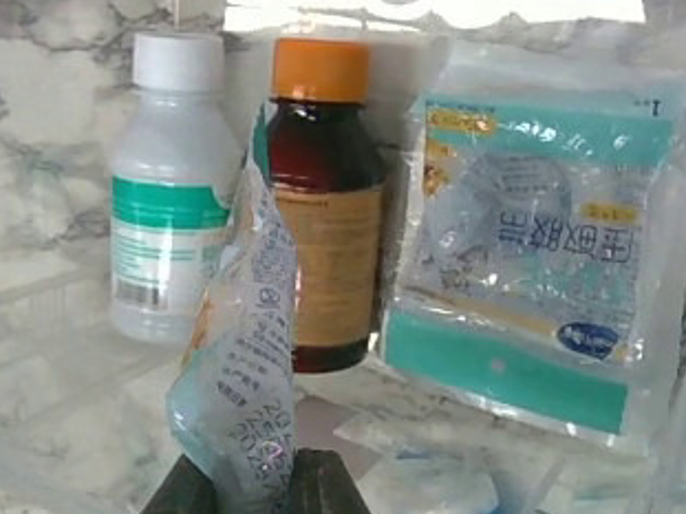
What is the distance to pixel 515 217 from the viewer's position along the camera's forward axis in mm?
240

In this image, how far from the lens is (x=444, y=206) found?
25.0 cm

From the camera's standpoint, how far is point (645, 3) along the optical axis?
0.247 m

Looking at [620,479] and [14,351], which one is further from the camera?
[14,351]

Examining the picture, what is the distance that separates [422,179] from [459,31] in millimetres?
51

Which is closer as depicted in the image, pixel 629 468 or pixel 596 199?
pixel 596 199

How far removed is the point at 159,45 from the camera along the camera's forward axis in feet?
0.895

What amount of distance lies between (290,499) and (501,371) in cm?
14.5

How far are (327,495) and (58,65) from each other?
10.89 inches

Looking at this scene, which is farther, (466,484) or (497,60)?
(466,484)

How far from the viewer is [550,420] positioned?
0.259 m

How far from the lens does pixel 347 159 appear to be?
0.853ft

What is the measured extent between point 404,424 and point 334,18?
0.457 ft

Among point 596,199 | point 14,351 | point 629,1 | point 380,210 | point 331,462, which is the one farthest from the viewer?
point 14,351

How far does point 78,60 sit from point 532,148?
0.191 meters

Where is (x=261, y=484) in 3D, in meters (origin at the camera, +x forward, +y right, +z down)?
(0.129, -0.012, 0.034)

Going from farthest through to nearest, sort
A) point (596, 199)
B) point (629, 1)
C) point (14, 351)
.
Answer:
point (14, 351)
point (629, 1)
point (596, 199)

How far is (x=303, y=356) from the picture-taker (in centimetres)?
27.0

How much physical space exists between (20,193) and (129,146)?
11.2cm

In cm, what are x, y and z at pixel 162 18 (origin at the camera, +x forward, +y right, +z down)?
(31.7, -6.5, -8.4)

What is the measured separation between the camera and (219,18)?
307mm

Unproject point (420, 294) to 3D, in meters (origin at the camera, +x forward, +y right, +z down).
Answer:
(0.267, 0.023, 0.012)

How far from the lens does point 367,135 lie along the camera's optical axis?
0.889ft
